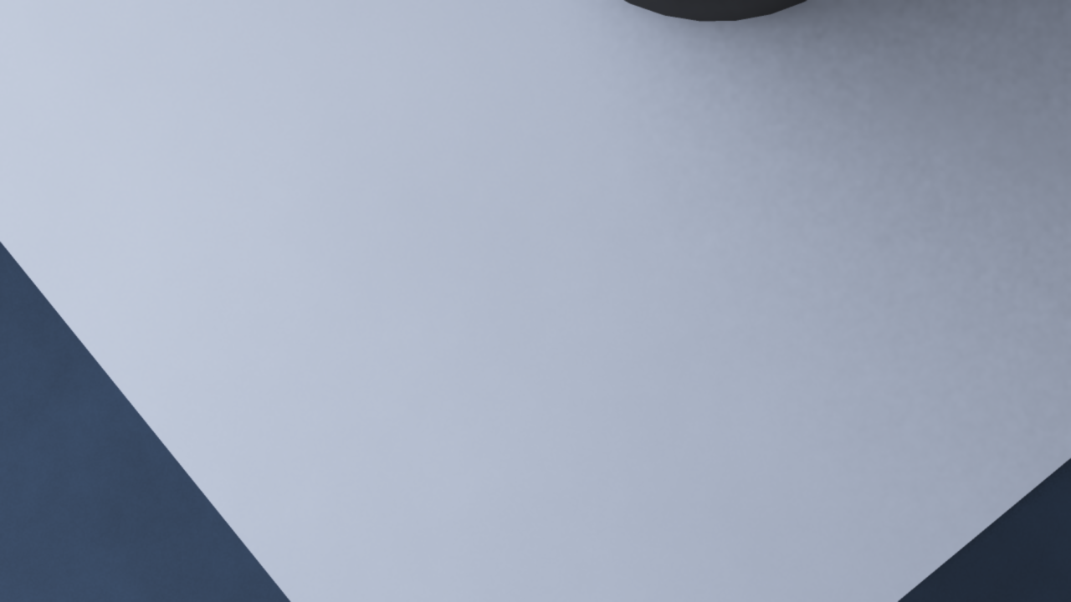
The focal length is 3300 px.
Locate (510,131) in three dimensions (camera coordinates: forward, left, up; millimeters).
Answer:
(701, 5, 36)

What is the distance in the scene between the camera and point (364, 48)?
70.3cm

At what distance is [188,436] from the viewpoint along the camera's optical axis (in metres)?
0.693

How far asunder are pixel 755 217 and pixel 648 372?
4.0 cm

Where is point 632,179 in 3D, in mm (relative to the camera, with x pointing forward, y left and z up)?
(699, -21, 26)

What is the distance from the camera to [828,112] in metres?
0.701

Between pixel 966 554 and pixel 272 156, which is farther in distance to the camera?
pixel 966 554

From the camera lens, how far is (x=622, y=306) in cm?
69.6

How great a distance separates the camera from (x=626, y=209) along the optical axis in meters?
0.698

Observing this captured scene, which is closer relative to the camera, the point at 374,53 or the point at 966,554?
the point at 374,53

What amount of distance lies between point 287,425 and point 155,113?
0.073m

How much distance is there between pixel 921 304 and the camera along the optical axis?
0.696 meters

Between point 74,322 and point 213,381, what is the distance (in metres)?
0.032

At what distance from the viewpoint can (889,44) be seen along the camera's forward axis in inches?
27.67

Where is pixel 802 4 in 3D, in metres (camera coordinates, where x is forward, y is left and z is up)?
(0.704, -0.057, 0.063)

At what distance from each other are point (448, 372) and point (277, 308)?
0.126 feet

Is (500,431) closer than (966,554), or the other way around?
(500,431)

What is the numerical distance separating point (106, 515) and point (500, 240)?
307mm

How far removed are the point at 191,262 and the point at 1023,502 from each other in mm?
355

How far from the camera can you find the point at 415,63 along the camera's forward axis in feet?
2.305

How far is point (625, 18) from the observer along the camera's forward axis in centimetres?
70.4
